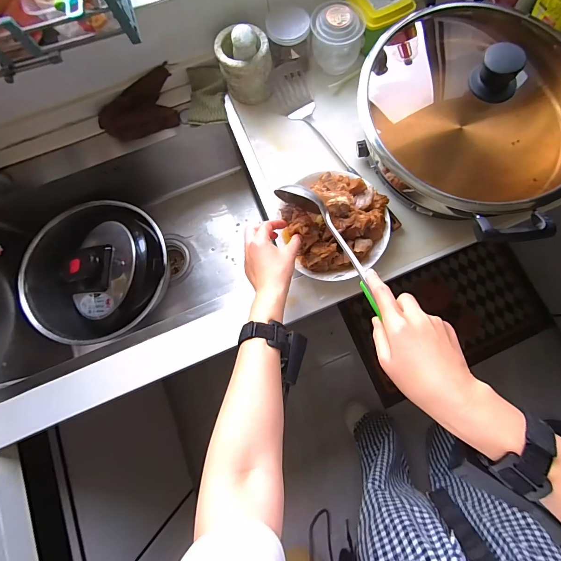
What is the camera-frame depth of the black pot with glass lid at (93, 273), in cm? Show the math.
Edge pixels: (18, 273), (169, 273)
Physical size across the line of sight ≈ 33.6 cm
Size in the image = 169 - 18 = 151 px
Focal length ≈ 320 px
Distance from the camera = focal length * physical size / size in the image = 320 * 33.6 / 151 = 71.2 cm
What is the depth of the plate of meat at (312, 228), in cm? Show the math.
Edge pixels: (282, 232), (391, 232)
Physical size across the line of sight ≈ 18.8 cm
Size in the image = 391 - 282 = 109 px
Distance from the camera = focal length * physical size / size in the image = 320 * 18.8 / 109 = 55.2 cm
